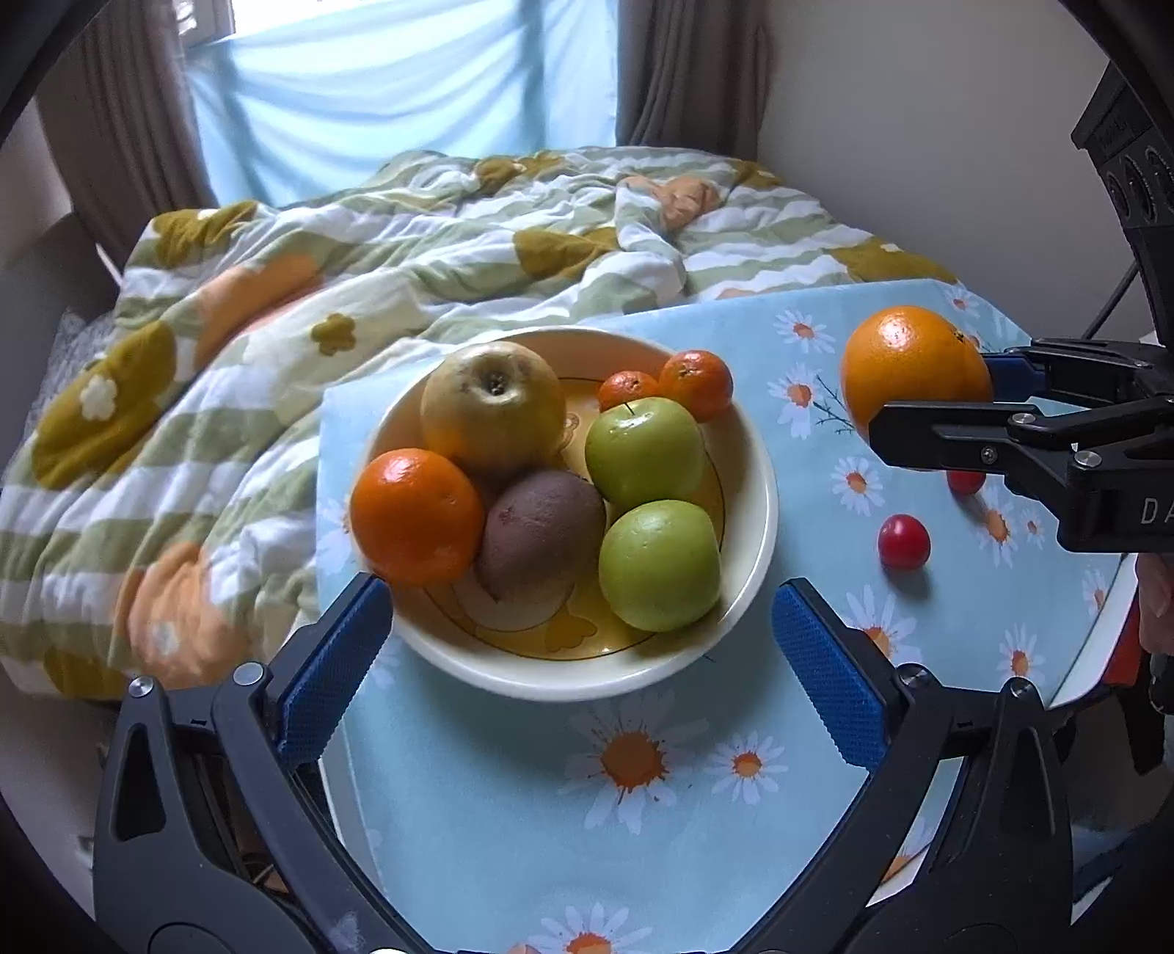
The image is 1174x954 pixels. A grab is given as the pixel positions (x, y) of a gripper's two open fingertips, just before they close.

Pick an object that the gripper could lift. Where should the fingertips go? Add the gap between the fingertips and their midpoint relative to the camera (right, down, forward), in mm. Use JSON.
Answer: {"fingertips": [[880, 506], [908, 592]], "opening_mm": 54, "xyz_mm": [174, 56, 205]}

